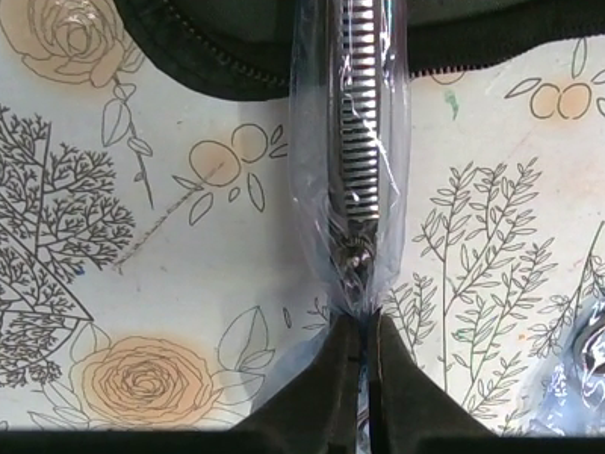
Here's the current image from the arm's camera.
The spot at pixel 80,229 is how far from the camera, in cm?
15.5
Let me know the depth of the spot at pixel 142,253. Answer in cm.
16.0
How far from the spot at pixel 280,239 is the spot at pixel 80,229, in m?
0.050
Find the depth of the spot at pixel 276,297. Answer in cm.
17.0
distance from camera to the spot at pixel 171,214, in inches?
6.1
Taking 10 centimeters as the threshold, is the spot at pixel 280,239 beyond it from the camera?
yes
